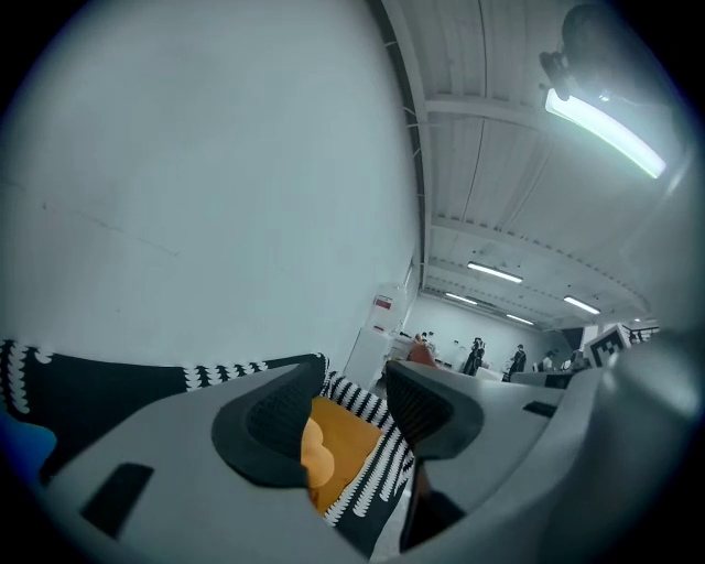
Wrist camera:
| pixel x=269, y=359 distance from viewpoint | 607mm |
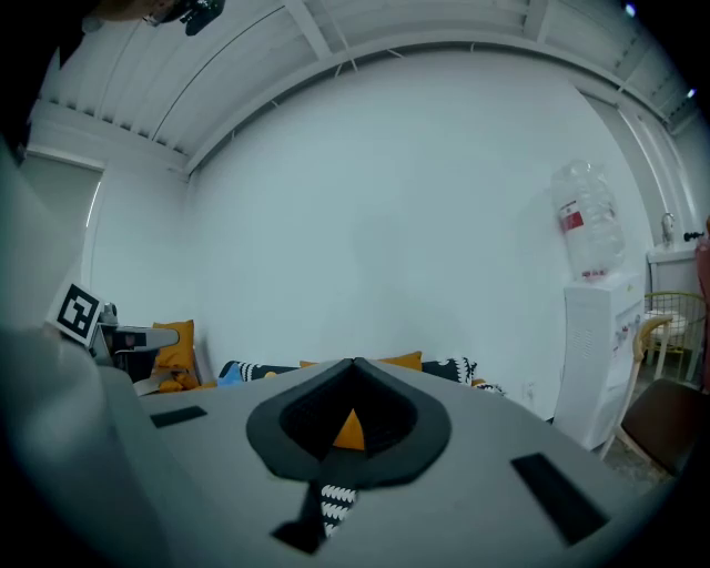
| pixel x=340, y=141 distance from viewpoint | 807mm |
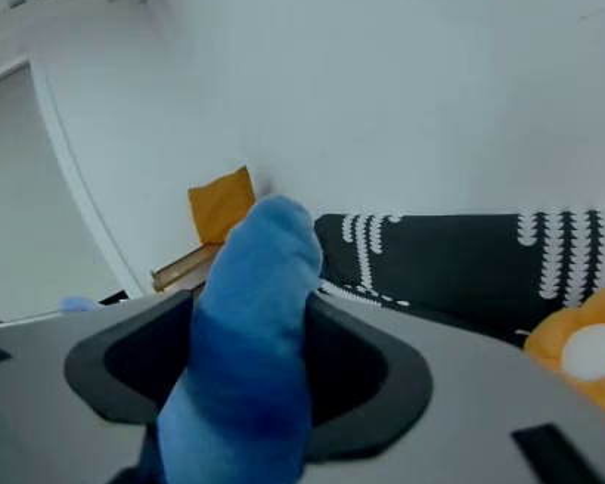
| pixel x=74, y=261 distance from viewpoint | 1030mm |
